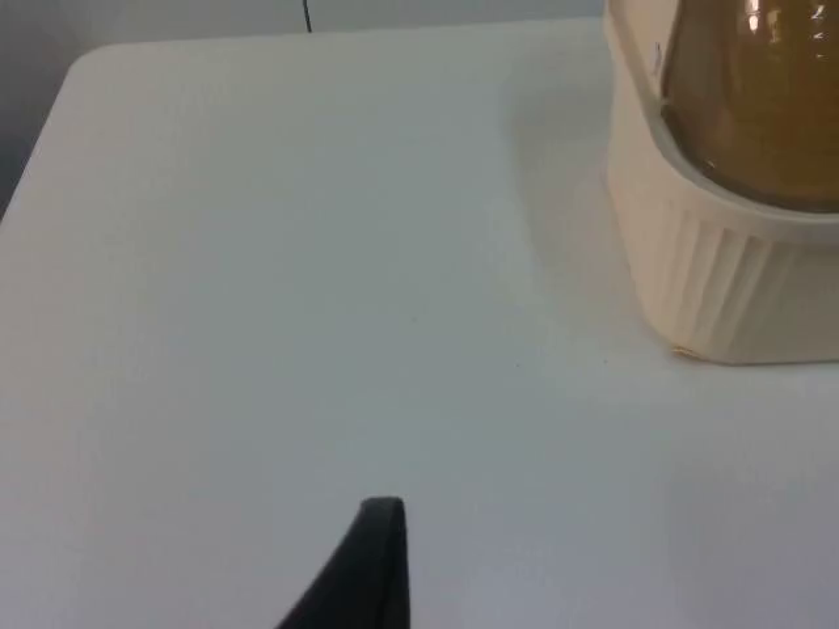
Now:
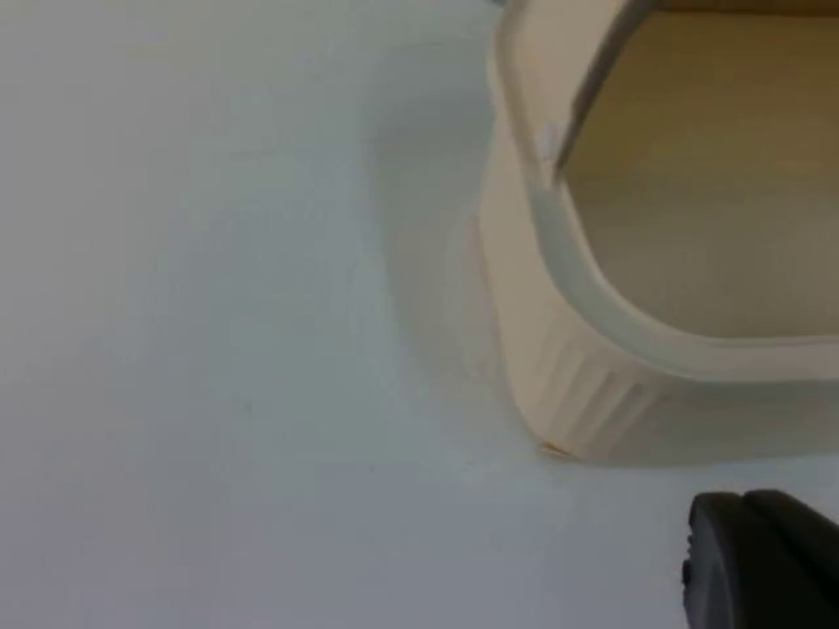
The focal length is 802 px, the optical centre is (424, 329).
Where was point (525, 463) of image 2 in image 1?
[657, 361]
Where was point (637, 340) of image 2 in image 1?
[743, 193]
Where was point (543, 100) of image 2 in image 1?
[650, 29]
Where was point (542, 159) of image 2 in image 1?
[651, 75]
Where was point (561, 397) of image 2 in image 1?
[684, 282]
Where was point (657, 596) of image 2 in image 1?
[790, 465]
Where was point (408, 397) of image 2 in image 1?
[548, 314]
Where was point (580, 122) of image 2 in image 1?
[681, 31]
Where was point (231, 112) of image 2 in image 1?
[390, 115]
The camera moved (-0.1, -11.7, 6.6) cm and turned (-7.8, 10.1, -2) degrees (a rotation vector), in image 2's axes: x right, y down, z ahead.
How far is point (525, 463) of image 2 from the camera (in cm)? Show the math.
Match in image 1: (657, 361)
Lens distortion: small
Corrected for the turn = (657, 361) rotated by (7.8, -10.1, 2) degrees = (511, 258)
Disparity in y = 258 − 463 = -205 px
Pixels from centre = 258 − 329 = -71 px
Depth = (focal length × move down − pixels from centre × move ahead) / disparity = (802 × (-11.7) − (-71) × 6.6) / (-205) = (-9383.4 − (-468.6)) / (-205) = -8914.8 / (-205) = 43.5 cm
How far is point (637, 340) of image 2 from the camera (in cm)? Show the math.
Match in image 1: (743, 193)
Lens distortion: small
Corrected for the turn = (743, 193) rotated by (7.8, -10.1, 2) degrees = (602, 96)
Disparity in y = 96 − 340 = -244 px
Pixels from centre = 96 − 329 = -233 px
Depth = (focal length × move down − pixels from centre × move ahead) / disparity = (802 × (-11.7) − (-233) × 6.6) / (-244) = (-9383.4 − (-1537.8)) / (-244) = -7845.6 / (-244) = 32.2 cm
